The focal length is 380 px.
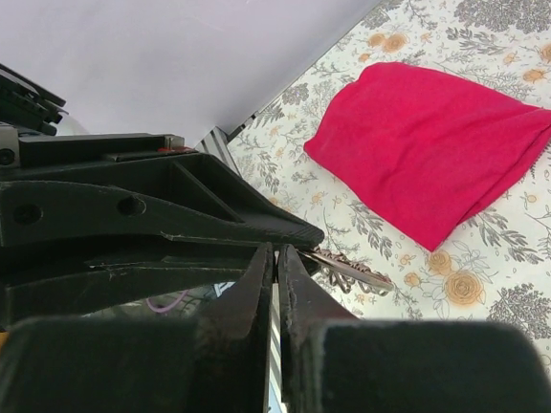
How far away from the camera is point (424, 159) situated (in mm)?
493

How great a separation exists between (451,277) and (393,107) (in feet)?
0.837

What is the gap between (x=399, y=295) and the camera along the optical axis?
45.7 centimetres

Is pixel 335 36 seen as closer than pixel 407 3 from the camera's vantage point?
No

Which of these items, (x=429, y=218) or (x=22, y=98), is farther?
(x=429, y=218)

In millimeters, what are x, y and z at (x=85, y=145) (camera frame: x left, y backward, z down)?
(81, -160, -26)

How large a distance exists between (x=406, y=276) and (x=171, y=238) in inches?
15.02

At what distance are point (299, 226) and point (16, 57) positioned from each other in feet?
2.218

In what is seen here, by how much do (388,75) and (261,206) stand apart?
0.477 m

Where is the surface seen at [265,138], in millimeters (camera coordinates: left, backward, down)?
(19, -723, -132)

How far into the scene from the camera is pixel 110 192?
13.3cm

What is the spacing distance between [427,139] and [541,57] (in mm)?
173

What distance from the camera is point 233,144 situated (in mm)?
772

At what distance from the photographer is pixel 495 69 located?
502 mm

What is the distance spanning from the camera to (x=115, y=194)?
0.134 metres

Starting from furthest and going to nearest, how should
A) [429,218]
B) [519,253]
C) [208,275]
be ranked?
[429,218] > [519,253] > [208,275]

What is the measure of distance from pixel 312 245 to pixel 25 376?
0.133 meters

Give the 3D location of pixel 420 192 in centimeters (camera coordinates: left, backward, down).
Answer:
(-18.6, -47.7, -1.8)

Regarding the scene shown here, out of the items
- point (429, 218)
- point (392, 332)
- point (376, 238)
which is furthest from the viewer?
point (376, 238)

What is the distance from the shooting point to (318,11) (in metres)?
0.733

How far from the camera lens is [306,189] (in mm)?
611

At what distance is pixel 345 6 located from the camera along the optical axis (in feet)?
2.441

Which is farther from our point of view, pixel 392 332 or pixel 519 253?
pixel 519 253
